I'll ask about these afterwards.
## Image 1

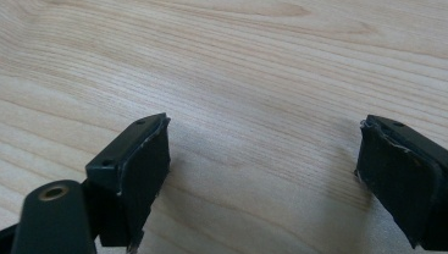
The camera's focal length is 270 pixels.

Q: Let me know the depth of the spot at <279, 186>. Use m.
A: 0.101 m
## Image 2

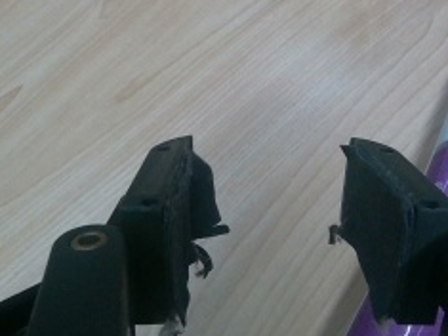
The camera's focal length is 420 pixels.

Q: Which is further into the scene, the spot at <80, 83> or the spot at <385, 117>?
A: the spot at <80, 83>
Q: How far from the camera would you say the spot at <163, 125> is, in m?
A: 0.222 m
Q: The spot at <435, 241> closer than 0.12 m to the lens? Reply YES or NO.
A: YES
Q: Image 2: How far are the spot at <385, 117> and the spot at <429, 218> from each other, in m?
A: 0.142 m
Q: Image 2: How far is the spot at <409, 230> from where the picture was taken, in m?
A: 0.074 m
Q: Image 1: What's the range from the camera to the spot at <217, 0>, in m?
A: 0.149 m
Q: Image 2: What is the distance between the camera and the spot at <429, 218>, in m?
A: 0.072 m
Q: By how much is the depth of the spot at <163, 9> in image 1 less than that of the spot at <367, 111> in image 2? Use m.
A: 0.058 m
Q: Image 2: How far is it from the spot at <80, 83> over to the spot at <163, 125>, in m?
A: 0.059 m
